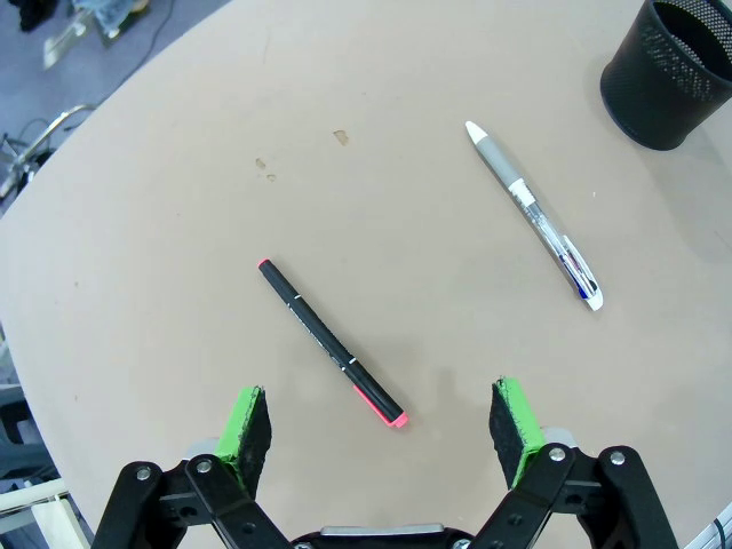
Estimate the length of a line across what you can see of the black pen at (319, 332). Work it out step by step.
Physical size ≈ 13.2 cm
Opposite edges: (259, 264), (402, 426)
Apparent size = sqrt((402 - 259)^2 + (426 - 264)^2) = 216 px
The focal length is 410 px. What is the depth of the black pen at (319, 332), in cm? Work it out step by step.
Depth = focal length * physical size / apparent size = 410 * 13.2 / 216 = 25.1 cm
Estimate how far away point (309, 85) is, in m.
0.275
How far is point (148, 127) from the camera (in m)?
0.293
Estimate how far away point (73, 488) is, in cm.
27.1
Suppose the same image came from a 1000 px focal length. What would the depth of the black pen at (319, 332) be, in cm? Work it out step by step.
Depth = focal length * physical size / apparent size = 1000 * 13.2 / 216 = 61.1 cm
